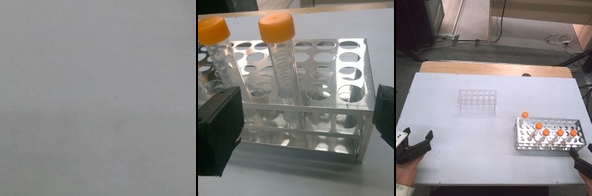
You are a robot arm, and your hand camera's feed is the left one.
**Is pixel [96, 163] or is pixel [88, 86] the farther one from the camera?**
Pixel [88, 86].

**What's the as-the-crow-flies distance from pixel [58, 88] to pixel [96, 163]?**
About 4.4 centimetres.

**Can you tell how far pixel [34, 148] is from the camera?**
About 17.5 centimetres.

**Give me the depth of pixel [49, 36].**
About 22.4 centimetres.

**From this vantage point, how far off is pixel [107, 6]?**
About 25.3 centimetres.

